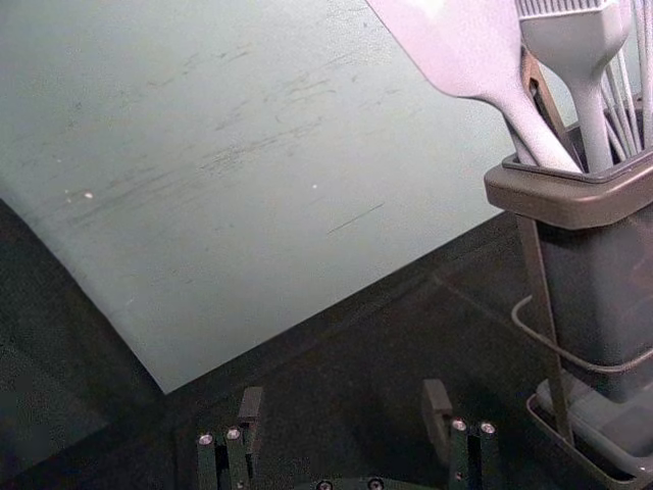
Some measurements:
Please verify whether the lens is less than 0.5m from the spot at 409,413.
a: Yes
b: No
a
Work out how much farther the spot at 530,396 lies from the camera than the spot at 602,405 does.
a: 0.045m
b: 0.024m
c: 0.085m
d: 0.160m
a
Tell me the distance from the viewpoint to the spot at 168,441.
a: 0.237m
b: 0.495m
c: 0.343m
c
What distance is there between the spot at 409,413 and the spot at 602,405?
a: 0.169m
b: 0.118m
b
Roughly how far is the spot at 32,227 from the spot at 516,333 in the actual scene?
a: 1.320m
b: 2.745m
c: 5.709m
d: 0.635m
d
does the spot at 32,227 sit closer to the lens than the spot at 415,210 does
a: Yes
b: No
a
